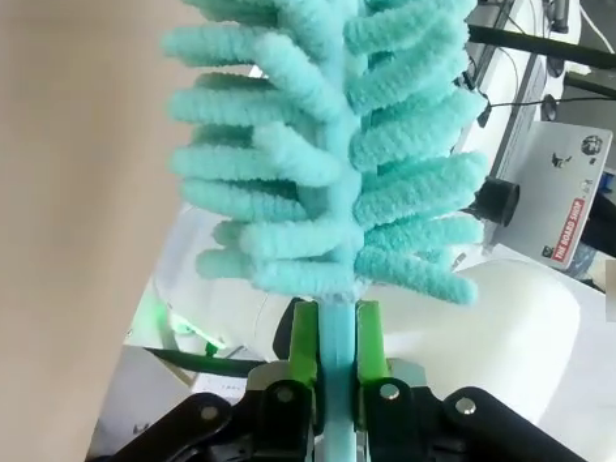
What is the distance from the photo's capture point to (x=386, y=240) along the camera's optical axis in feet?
0.385

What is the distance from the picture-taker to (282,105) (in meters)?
0.102

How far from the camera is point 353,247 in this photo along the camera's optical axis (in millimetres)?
115

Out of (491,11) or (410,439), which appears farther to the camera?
(491,11)

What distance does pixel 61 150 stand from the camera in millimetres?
271

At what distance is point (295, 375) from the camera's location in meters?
0.117

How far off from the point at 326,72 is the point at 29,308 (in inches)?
11.47

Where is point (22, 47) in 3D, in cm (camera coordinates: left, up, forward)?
(16.4, 10.2, 22.1)

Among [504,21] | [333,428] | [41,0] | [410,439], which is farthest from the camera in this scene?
[504,21]

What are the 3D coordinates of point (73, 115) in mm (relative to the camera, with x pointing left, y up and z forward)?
(148, 71, 268)

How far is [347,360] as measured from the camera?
0.123 meters

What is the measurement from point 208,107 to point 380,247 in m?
0.054

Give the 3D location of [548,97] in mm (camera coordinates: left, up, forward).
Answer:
(-597, 331, 1039)

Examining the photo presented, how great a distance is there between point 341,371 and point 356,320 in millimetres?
14

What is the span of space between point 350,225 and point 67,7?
0.233 m

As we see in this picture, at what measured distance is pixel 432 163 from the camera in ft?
0.356

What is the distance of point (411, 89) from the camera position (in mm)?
100

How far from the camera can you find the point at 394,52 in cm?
10.1

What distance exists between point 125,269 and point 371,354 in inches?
10.85

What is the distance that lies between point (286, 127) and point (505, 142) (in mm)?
978

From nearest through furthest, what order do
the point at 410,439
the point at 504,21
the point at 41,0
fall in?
the point at 410,439 < the point at 41,0 < the point at 504,21

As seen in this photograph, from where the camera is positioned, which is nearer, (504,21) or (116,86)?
(116,86)

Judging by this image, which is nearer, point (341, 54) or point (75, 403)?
point (341, 54)
